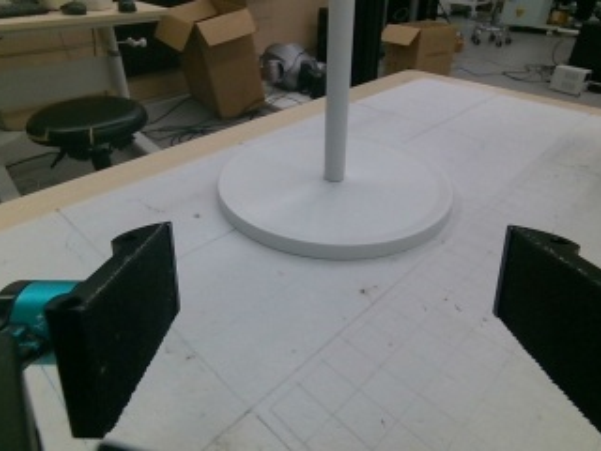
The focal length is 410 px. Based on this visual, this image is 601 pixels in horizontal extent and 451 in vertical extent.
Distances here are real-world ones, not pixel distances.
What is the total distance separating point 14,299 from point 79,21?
1.494 m

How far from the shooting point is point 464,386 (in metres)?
0.209

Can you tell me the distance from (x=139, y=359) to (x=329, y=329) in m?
0.170

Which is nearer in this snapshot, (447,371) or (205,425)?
(205,425)

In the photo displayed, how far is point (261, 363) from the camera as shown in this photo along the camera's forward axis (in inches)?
8.60

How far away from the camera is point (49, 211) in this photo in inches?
13.42

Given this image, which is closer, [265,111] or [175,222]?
[175,222]

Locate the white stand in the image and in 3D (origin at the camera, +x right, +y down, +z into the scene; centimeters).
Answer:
(335,202), at (2.8, -1.9, 33.5)

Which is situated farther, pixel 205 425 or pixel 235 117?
pixel 235 117

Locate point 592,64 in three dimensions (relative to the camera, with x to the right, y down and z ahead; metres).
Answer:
(1.990, -1.095, 2.773)

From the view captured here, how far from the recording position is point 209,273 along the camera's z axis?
0.278 metres

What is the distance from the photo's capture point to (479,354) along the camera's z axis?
0.737 ft

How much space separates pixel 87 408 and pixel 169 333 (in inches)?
6.94

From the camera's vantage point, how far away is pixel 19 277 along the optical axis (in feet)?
0.894

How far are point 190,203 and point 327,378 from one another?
0.666ft

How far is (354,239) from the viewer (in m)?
0.292

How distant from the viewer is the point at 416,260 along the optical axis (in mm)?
291

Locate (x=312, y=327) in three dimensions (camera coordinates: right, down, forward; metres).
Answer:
(0.007, 0.060, 0.239)
